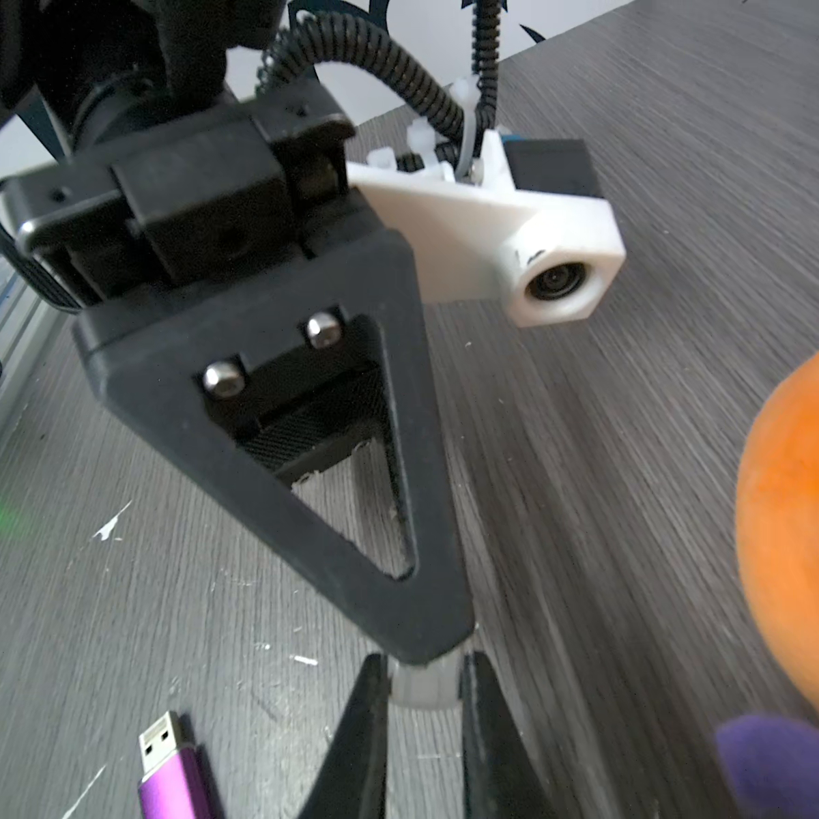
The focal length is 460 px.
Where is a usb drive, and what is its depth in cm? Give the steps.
Pixel: (170, 766)
Edge pixels: (144, 776), (198, 763)
Span in the image = √((198 − 144)² + (776 − 763)²) = 56 px
Physical span ≈ 1.7 cm
Depth = focal length × physical span / span in the image = 460 × 1.7 / 56 = 14.0 cm
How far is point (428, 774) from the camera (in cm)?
12.6
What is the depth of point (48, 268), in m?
0.081
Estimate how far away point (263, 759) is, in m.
0.141
